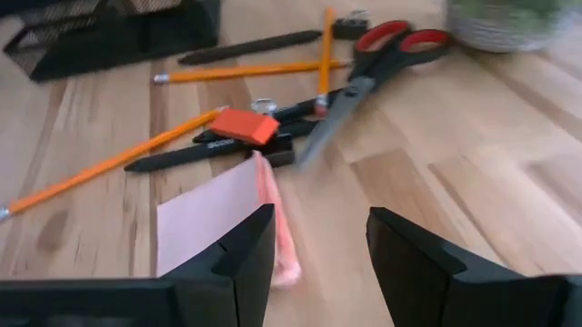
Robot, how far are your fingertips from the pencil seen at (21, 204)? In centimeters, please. 22.8cm
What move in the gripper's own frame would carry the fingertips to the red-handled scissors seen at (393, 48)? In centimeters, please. right: 6.6cm, up: 6.0cm, forward: 15.6cm
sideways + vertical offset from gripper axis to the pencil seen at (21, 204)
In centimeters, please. left: 20.6cm, down: 4.4cm
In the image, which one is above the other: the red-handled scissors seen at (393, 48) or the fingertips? the red-handled scissors seen at (393, 48)
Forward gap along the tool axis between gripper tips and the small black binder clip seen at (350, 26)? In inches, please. 8.0in
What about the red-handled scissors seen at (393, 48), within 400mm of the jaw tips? yes
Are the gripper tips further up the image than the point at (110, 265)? yes
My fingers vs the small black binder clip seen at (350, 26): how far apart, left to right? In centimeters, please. right: 3.9cm
